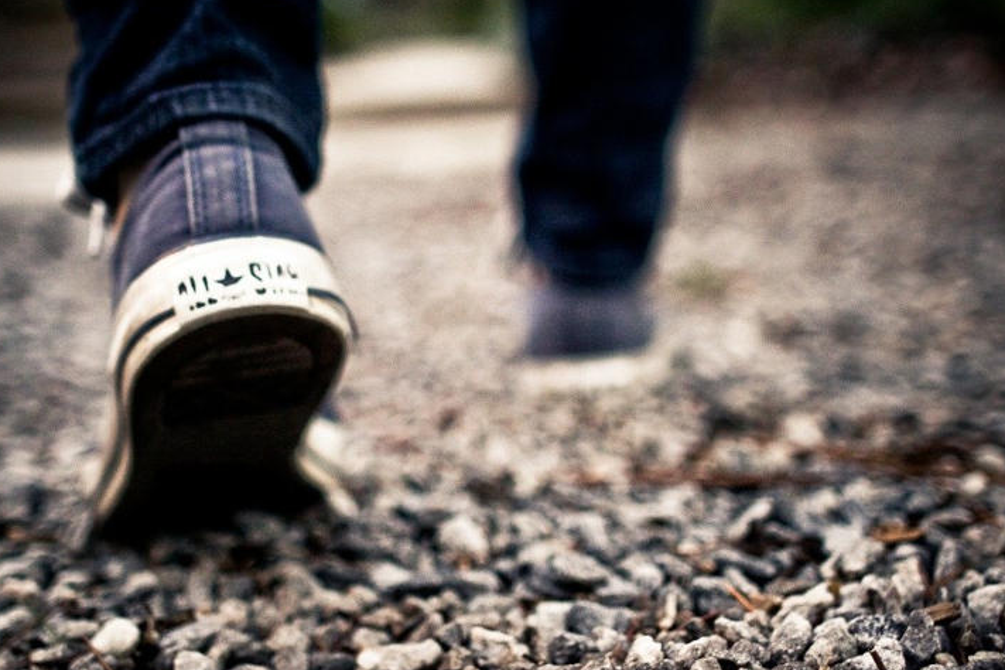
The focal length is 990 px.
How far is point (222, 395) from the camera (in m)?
0.35
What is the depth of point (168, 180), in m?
0.34
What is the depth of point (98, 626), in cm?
36.0
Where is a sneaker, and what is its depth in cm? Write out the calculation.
Position in the image: (215, 335)
Edges: (187, 525), (243, 123)
Size in the image = √((243 - 187)² + (525 - 123)²) = 406 px
True size ≈ 14.0 cm
Depth = focal length × true size / size in the image = 990 × 14.0 / 406 = 34.1 cm
